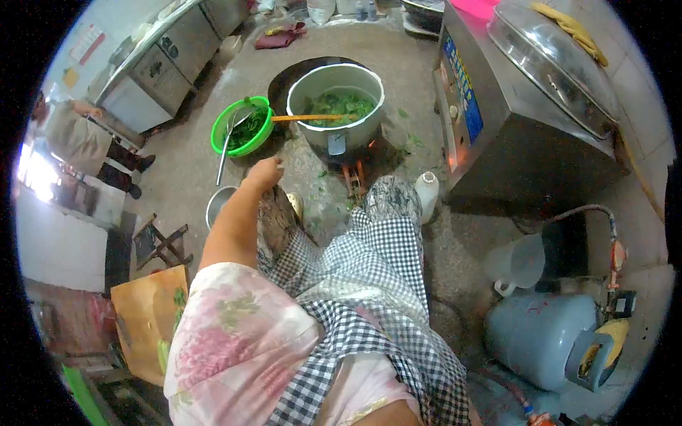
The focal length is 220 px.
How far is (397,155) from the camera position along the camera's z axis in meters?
0.979

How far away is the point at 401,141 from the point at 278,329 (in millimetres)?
1025

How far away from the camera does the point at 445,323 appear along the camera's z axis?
2.601ft

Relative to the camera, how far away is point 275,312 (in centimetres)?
19.3

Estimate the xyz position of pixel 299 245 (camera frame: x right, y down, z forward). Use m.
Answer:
(-0.120, 0.075, 0.513)

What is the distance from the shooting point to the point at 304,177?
108.3cm

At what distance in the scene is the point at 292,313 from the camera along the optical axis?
203 millimetres

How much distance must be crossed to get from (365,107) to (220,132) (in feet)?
2.493

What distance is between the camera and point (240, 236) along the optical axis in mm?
304

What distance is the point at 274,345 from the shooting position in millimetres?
152

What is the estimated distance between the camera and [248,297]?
19.4 cm

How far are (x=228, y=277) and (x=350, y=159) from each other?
779mm

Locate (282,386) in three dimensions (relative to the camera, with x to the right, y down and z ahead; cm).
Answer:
(-4.7, 12.2, 11.4)

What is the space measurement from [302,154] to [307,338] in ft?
3.352

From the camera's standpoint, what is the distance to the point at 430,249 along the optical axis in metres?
0.918

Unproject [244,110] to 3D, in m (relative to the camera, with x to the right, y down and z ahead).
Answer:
(-0.550, -0.547, 0.962)

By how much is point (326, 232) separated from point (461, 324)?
2.380 feet
